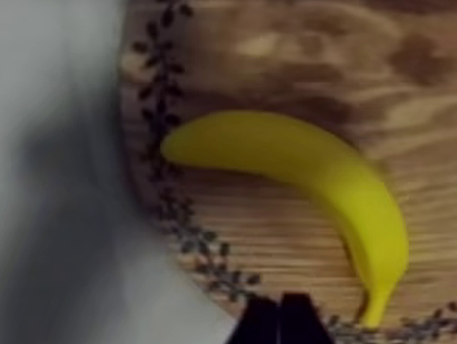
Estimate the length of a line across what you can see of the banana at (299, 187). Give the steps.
Real size: about 12.2 cm
Endpoints: (212, 114), (401, 273)
Size in the image = sqrt((401 - 212)^2 + (273 - 114)^2) = 247 px
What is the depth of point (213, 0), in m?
0.279
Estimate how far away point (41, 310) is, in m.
0.286
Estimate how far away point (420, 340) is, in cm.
32.7
